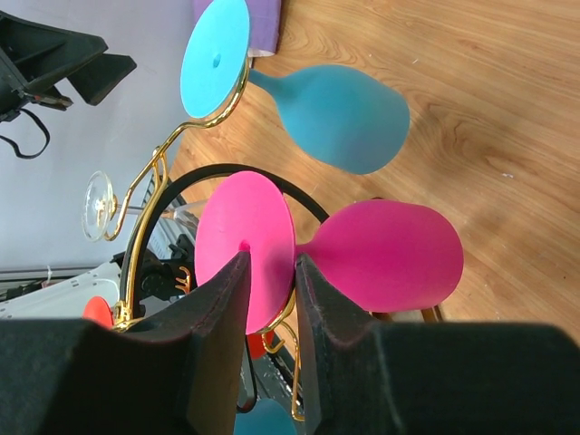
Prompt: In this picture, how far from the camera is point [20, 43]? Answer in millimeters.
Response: 325

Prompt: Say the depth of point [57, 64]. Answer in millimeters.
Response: 335

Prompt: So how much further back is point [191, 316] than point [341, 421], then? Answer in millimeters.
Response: 24

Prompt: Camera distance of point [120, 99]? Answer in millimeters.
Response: 709

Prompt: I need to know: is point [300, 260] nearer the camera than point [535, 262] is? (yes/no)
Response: yes

